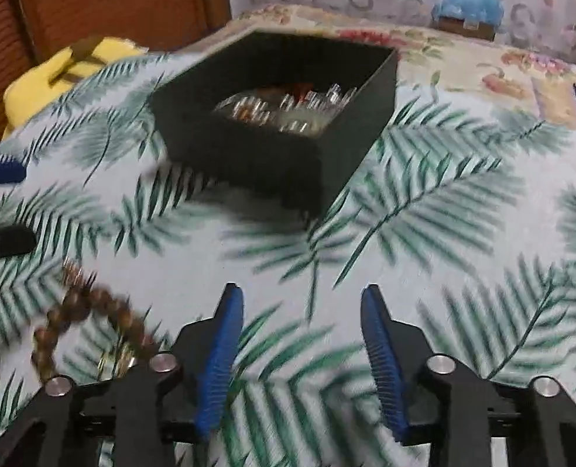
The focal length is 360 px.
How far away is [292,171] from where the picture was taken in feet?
0.603

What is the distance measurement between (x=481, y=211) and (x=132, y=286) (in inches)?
8.00

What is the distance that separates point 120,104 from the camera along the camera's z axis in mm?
334

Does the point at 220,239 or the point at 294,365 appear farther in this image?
the point at 220,239

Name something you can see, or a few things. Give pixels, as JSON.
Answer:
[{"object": "bracelet", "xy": [93, 315]}]

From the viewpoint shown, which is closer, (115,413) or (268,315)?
(115,413)

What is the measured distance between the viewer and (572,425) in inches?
1.95

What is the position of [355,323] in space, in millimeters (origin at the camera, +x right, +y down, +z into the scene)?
(30, 41, 159)

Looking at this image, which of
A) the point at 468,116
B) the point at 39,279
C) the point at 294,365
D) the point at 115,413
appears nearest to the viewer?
the point at 115,413

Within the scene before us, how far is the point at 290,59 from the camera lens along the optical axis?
272 millimetres

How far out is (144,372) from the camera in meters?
0.080

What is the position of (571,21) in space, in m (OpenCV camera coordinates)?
(1.478, -1.073, 1.189)

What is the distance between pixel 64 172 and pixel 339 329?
260 millimetres

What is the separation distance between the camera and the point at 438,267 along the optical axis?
17.2 centimetres

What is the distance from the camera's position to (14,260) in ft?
0.672

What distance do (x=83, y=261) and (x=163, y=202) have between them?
0.216 feet

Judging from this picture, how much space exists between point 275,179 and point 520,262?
0.468 feet

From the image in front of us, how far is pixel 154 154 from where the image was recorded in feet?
0.861
